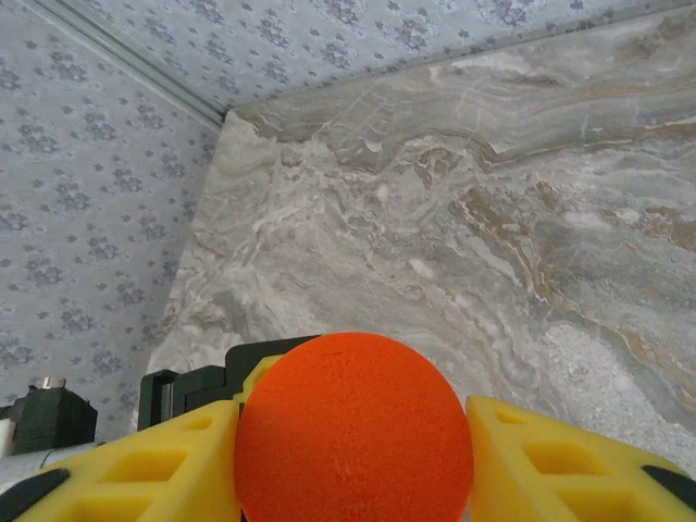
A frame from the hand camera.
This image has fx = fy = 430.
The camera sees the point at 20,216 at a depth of 58 cm.
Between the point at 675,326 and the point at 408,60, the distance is 42 cm.
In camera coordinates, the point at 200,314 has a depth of 63 cm.
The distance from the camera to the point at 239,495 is 8 cm.
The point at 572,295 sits 36 cm from the camera.
